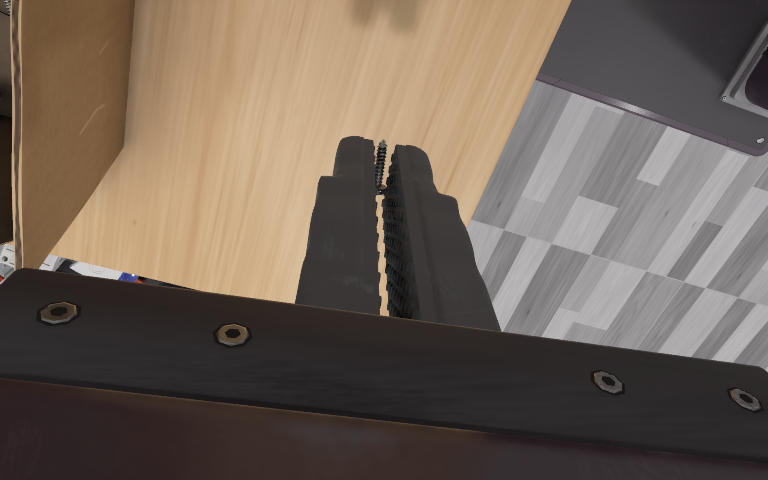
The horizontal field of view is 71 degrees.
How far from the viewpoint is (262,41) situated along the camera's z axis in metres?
0.258

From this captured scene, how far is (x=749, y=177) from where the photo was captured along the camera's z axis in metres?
1.118

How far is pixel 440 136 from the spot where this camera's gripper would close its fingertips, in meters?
0.109

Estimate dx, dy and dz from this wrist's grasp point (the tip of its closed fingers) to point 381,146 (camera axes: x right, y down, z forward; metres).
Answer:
(0.001, -0.008, -0.009)

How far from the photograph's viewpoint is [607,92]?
77.7cm

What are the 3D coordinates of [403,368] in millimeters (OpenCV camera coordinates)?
(2, 16, 69)

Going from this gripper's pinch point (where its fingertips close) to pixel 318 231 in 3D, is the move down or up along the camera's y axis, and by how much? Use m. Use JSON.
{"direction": "down", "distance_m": 0.020}

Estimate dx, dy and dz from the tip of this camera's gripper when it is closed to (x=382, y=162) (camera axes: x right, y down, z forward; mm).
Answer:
(1, -3, -7)

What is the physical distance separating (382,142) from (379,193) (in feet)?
0.055

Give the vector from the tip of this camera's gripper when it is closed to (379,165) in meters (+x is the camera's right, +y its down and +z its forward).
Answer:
(0.000, -0.002, -0.007)

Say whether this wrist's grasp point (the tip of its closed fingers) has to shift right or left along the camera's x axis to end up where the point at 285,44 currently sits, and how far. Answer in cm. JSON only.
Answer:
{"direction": "left", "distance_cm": 4.5}

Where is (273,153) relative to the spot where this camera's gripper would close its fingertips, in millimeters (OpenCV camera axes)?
(-56, -23, 101)

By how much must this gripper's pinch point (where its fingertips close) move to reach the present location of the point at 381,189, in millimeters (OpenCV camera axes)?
(1, 6, -5)

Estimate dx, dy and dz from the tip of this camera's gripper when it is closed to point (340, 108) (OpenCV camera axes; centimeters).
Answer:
(-2.0, -4.4, 9.0)

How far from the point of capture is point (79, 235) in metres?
0.306

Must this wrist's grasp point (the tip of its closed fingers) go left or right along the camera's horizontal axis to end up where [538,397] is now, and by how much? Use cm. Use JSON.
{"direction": "right", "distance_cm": 2.2}

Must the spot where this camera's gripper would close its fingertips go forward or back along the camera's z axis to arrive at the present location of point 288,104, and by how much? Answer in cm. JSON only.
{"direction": "forward", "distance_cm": 8.8}

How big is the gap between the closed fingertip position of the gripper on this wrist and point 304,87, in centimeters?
10.7
